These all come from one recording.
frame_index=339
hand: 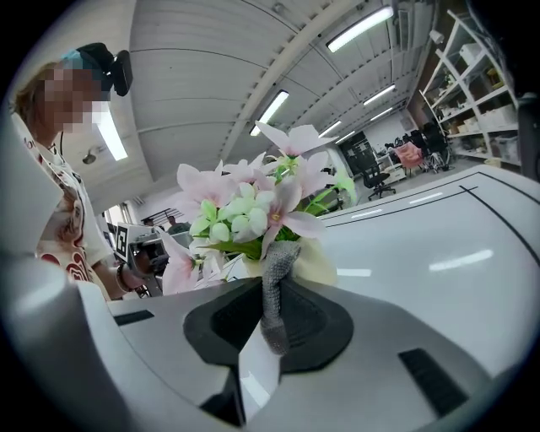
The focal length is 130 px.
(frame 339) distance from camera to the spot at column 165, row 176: 2.55 meters.
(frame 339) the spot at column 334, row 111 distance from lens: 3.38 meters.
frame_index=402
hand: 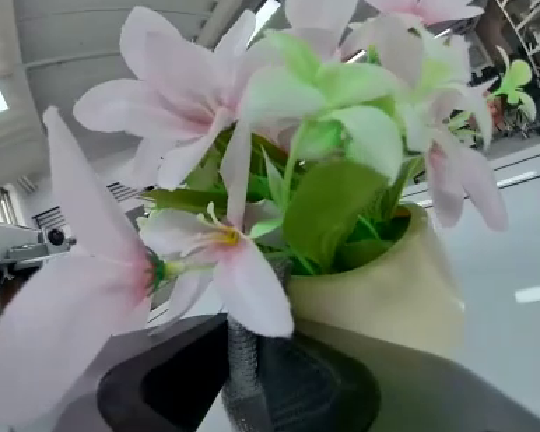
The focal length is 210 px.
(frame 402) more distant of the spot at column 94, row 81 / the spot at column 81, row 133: The spot at column 81, row 133.
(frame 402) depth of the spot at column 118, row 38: 1.37 meters.
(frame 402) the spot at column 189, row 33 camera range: 1.87 meters.
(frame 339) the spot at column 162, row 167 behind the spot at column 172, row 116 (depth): 0.92 meters.
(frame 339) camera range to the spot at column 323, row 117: 3.64 meters.
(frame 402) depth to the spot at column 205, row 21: 1.80 meters.
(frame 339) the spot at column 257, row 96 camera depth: 1.78 meters.
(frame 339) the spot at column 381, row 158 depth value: 3.81 meters.
